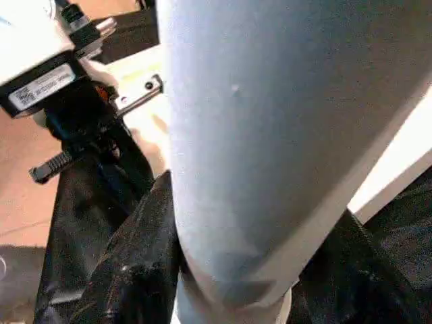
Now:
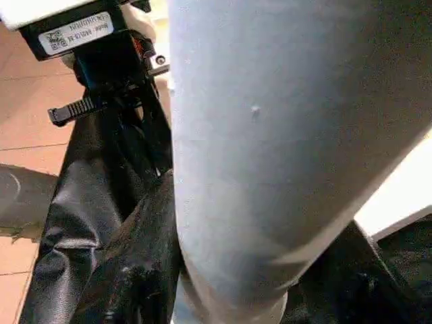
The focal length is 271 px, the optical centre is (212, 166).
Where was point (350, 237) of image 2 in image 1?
on the gripper
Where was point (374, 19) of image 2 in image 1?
out of view
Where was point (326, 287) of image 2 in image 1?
on the gripper
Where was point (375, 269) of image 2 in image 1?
on the gripper
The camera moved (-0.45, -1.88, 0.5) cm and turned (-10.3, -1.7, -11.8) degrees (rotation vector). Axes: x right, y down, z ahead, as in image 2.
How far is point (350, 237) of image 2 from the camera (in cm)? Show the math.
Same point in image 1: it moves with the camera, so can't triangulate
Depth by eye: about 7.2 cm
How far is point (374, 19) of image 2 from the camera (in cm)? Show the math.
Same point in image 1: out of view, so can't triangulate
Depth by eye: about 3.4 cm
